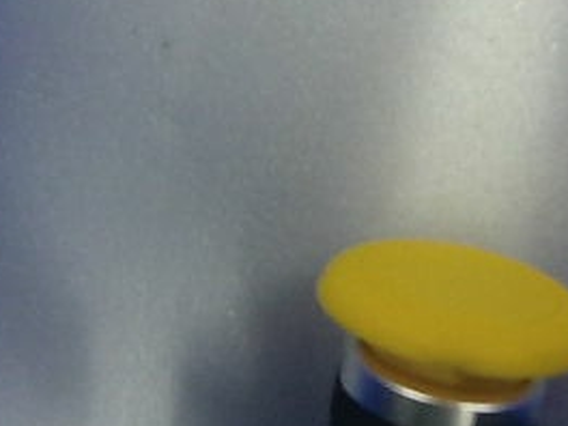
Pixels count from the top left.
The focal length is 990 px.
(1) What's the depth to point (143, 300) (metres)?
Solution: 0.17
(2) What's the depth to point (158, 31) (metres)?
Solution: 0.16
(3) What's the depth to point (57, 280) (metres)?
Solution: 0.17
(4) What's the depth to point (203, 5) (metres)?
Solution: 0.16
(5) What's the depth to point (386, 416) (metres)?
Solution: 0.14
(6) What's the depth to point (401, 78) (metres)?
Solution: 0.16
